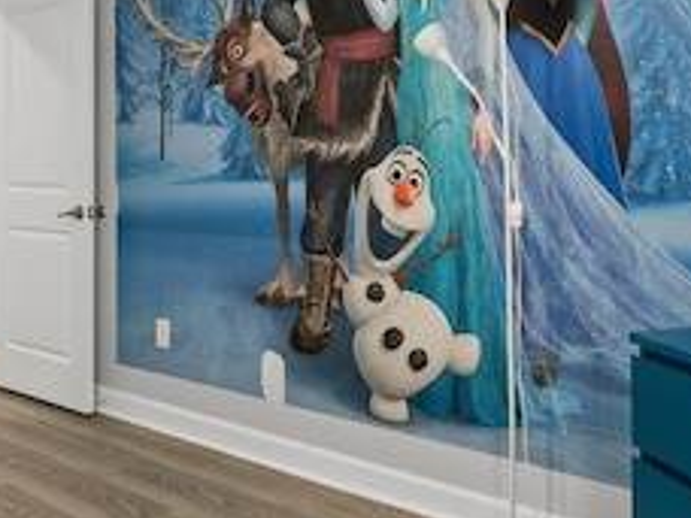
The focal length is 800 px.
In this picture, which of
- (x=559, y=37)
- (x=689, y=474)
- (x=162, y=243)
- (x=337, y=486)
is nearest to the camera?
(x=689, y=474)

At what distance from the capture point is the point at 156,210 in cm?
350

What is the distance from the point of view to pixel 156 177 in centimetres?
349

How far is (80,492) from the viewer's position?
114 inches

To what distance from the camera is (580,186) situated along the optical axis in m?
2.31

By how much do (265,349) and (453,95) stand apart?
125cm

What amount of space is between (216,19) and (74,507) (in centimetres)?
187

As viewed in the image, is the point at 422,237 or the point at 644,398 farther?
the point at 422,237

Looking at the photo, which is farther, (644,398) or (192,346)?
(192,346)

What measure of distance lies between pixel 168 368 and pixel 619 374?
6.41ft

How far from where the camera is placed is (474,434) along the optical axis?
2.63 meters

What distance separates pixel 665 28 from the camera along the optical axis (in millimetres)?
2106

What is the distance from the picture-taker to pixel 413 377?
8.89ft

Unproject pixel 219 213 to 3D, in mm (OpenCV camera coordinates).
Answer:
(-514, -205, 3274)

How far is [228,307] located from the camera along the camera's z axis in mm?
3267

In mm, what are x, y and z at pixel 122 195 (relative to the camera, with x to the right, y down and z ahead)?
(-1013, -310, 3636)

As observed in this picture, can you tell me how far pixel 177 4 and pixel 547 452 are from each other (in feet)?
7.45

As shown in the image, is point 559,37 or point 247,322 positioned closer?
point 559,37

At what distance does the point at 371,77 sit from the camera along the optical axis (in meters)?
2.73

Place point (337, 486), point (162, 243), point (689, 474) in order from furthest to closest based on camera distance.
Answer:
point (162, 243) → point (337, 486) → point (689, 474)

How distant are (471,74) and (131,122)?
5.68 ft

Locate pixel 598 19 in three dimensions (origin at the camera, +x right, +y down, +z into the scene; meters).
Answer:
(0.72, -0.69, 2.22)

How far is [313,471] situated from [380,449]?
31 centimetres
